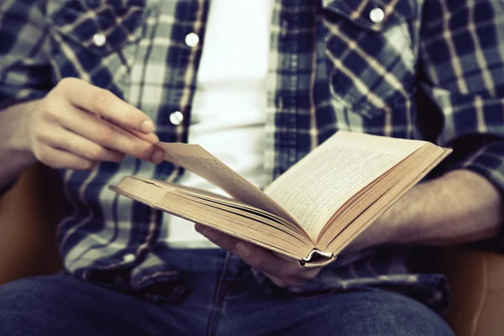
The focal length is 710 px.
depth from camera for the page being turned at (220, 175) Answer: 48.9 centimetres
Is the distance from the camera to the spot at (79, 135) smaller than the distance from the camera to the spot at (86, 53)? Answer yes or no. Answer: yes
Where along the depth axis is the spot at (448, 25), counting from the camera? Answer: 68.5 centimetres
